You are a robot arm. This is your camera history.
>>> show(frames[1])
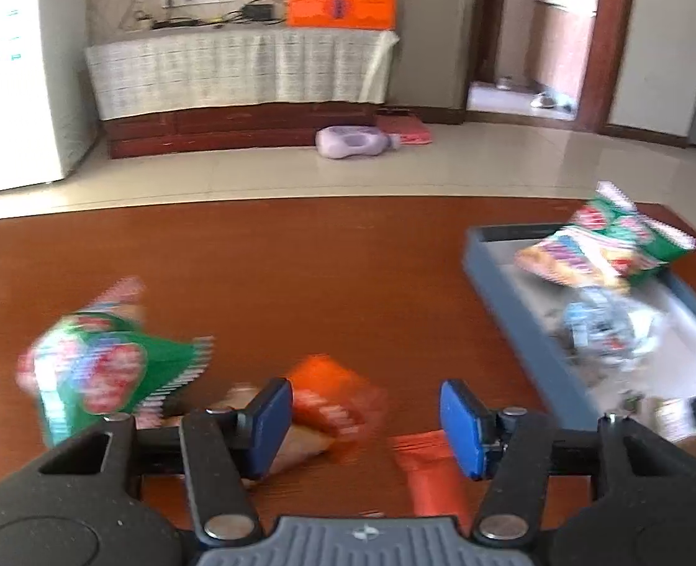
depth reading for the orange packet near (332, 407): 26 cm
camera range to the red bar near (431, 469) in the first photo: 24 cm
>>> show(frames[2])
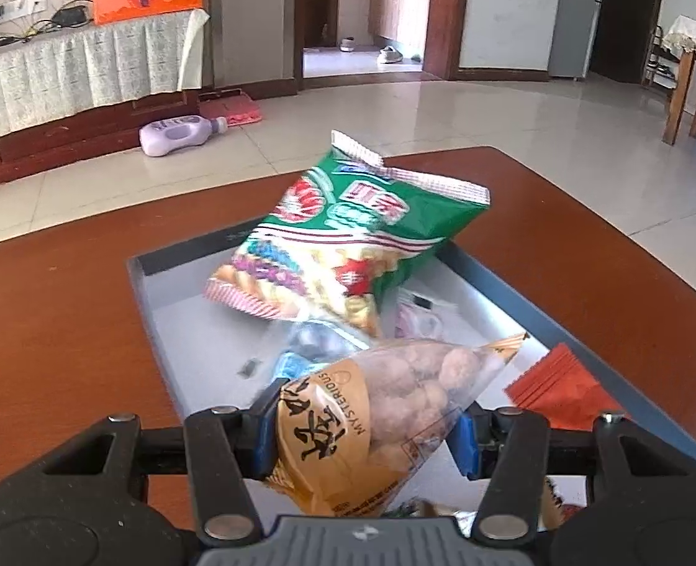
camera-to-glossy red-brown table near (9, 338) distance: 24 cm
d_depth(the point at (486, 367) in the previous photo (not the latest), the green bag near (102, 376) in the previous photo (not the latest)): 11 cm
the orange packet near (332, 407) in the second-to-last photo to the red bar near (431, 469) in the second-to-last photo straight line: 7 cm
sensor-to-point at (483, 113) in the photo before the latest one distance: 231 cm
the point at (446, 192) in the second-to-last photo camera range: 155 cm
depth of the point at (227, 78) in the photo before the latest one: 164 cm
